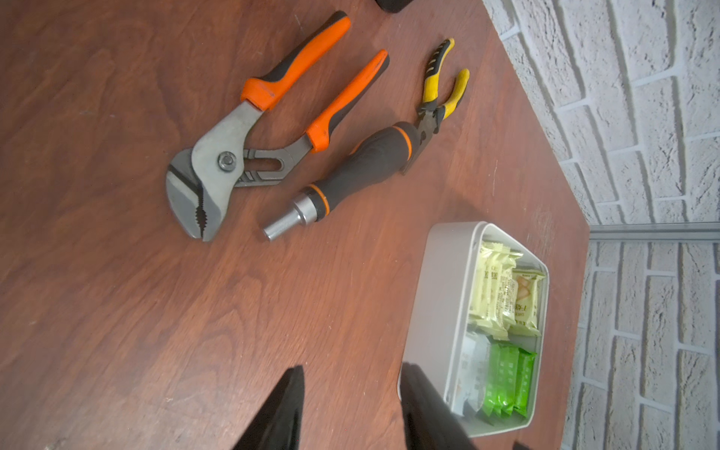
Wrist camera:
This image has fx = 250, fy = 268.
> Work out how far the spot at column 375, row 336 is from the camera's viewpoint.
0.237 m
> the depth at the orange pliers at pixel column 234, row 156?
0.151 m
> Please report the distance between the lens and the spot at column 513, row 303.
0.299 m
> which one is more distant the spot at column 432, row 146 or the spot at column 145, row 353
the spot at column 432, row 146
> If I'm looking through this camera, how far away is the spot at column 303, row 172?
0.194 m
> Estimate the camera's range to the spot at column 125, row 131.
0.135 m
> Report the depth value at the spot at column 483, row 68.
0.356 m
